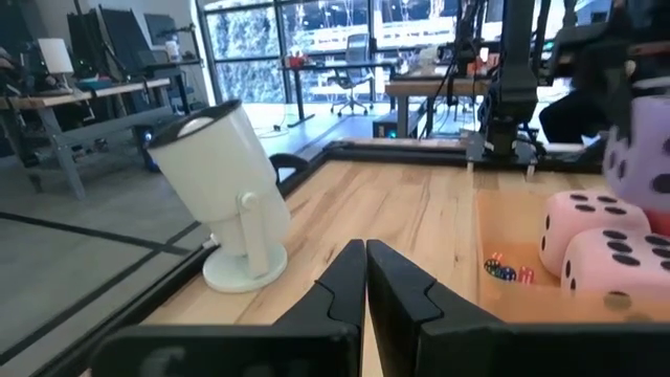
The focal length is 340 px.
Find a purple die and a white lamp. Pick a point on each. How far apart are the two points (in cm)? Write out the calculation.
Purple die: at (635, 165), depth ≈ 25.9 cm
White lamp: at (207, 153), depth ≈ 32.2 cm
Offset across the image ≈ 35.5 cm
Depth offset = 32.2 - 25.9 = 6.3 cm
Total distance = √(offset across the image² + depth offset²) = √(35.5² + 6.3²) = 36.1 cm
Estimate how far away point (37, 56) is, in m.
2.84
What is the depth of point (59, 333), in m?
1.48
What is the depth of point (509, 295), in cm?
27.7
